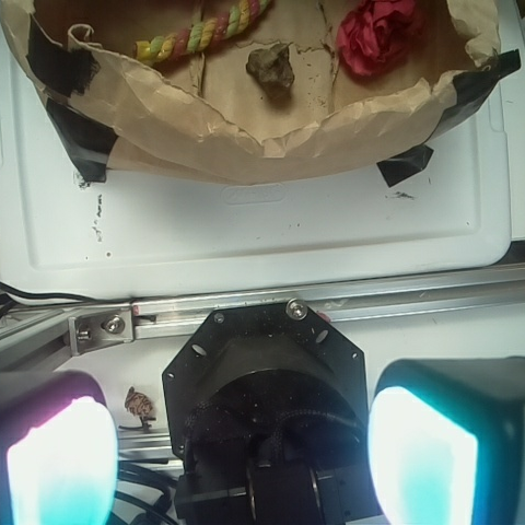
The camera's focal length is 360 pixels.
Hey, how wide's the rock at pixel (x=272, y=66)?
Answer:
The width across the rock at pixel (x=272, y=66) works out to 1.2 inches.
